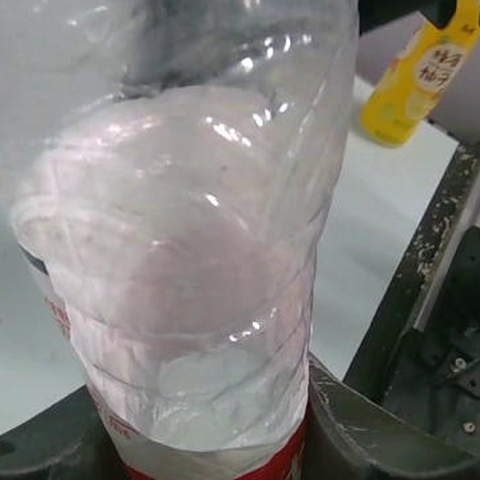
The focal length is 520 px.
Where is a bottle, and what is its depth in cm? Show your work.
Position in the image: (421, 72)
Edge pixels: (407, 45), (453, 79)
Size in pixels = sqrt((453 - 407)^2 + (79 - 45)^2) = 57 px
Real size: about 6.0 cm
Depth = focal length * real size / size in pixels = 520 * 6.0 / 57 = 54.7 cm
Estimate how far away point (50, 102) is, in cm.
6.8
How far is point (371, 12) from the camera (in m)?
0.241
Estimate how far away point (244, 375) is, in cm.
8.2
